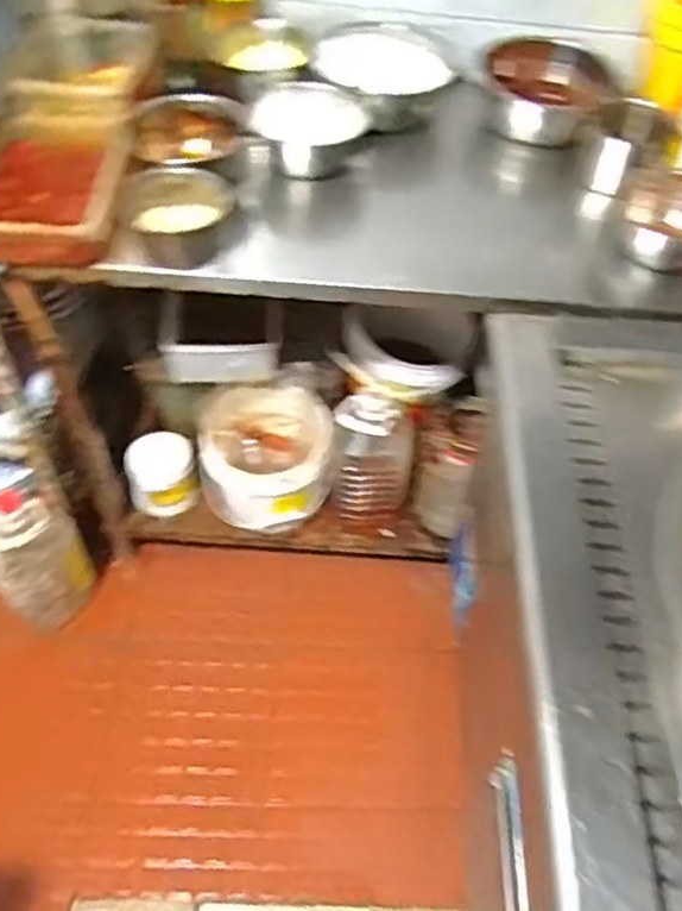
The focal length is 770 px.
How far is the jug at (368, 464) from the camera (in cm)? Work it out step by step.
Edges: (370, 392), (366, 521)
Actual size ≈ 25.5 cm
Size in the image = √((370 - 366)² + (521 - 392)²) = 129 px
Distance from the camera = focal length × actual size / size in the image = 770 × 25.5 / 129 = 152.2 cm
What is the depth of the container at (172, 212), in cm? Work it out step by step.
Edges: (121, 204), (237, 204)
Actual size ≈ 15.7 cm
Size in the image = 237 - 121 = 116 px
Distance from the camera = focal length × actual size / size in the image = 770 × 15.7 / 116 = 104.2 cm
